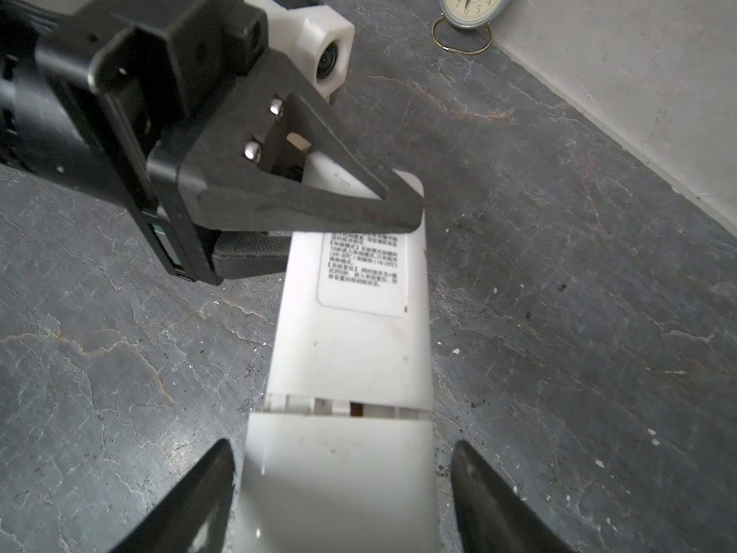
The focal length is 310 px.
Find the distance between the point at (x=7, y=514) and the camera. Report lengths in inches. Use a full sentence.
The point at (x=7, y=514) is at a depth of 9.0 inches.
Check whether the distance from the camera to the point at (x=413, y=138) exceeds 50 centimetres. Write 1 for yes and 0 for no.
0
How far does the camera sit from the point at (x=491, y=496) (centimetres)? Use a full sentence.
The point at (x=491, y=496) is at a depth of 7.1 centimetres.
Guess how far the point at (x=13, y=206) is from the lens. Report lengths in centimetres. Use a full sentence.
The camera sees the point at (x=13, y=206) at a depth of 31.0 centimetres.
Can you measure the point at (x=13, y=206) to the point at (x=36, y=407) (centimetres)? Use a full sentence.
The distance separating the point at (x=13, y=206) and the point at (x=36, y=407) is roughly 21.4 centimetres.
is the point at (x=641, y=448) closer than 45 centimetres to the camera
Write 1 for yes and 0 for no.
1
